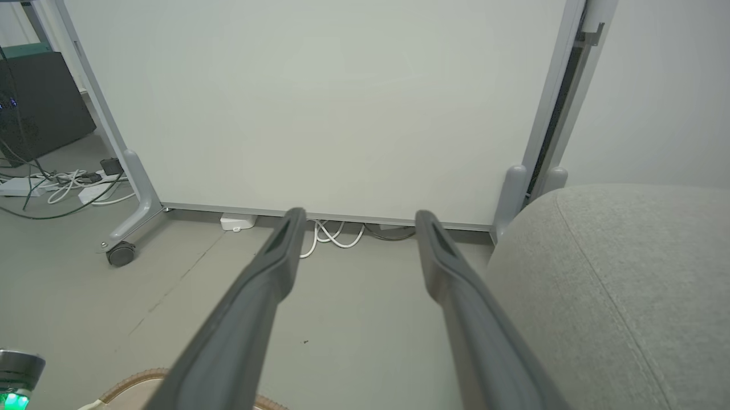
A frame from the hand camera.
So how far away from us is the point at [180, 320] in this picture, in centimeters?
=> Roughly 57.7 centimeters.
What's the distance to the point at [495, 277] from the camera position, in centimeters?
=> It's 36.7 centimeters away.
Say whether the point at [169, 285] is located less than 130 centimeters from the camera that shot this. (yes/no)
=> Yes
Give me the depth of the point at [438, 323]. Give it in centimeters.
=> That's 55.5 centimeters.
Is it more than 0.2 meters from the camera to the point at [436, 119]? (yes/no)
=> Yes
